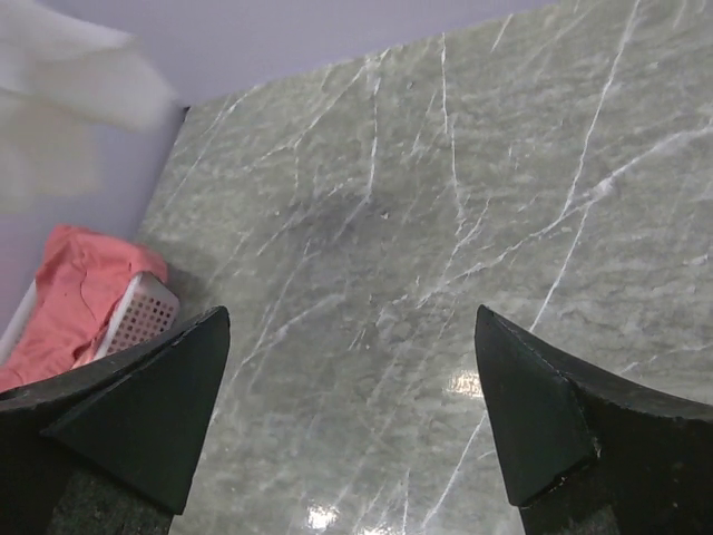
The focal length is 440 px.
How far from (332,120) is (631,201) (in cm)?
41.2

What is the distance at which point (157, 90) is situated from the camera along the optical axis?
2.875ft

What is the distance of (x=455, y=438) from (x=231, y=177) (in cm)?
52.9

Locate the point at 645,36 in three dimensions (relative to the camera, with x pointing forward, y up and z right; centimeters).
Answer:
(45.8, 24.2, 29.6)

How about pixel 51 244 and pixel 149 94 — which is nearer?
pixel 51 244

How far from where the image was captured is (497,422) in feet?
0.406

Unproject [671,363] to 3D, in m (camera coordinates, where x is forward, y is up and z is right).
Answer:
(0.337, -0.076, 0.238)

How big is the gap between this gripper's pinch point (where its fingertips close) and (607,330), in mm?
304

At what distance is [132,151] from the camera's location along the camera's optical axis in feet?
2.735

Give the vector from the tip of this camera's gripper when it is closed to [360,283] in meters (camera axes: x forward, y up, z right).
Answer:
(0.358, -0.003, 0.000)

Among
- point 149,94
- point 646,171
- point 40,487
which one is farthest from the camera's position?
point 149,94

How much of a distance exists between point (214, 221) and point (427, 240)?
36.8 centimetres

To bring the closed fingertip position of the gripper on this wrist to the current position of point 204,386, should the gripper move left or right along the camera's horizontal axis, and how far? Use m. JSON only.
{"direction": "left", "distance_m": 0.042}

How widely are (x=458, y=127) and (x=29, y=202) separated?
669 mm

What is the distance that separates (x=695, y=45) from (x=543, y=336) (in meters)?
0.329

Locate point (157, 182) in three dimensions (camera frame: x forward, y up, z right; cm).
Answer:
(82.0, 15.6, -39.0)

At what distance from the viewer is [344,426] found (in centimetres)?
44.6

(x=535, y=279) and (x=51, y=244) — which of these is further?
(x=51, y=244)

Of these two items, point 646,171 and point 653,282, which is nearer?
point 653,282

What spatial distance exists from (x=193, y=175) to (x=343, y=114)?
30.8 centimetres

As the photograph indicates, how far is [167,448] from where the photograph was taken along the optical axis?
0.105 meters

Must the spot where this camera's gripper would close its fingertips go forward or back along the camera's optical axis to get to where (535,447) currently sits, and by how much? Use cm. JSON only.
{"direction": "back", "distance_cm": 5.4}

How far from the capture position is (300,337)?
0.518 metres

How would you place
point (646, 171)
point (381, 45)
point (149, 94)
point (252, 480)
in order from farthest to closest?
1. point (149, 94)
2. point (381, 45)
3. point (252, 480)
4. point (646, 171)

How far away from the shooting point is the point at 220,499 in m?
0.481

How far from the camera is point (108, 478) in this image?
0.267ft

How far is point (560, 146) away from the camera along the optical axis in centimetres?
45.4
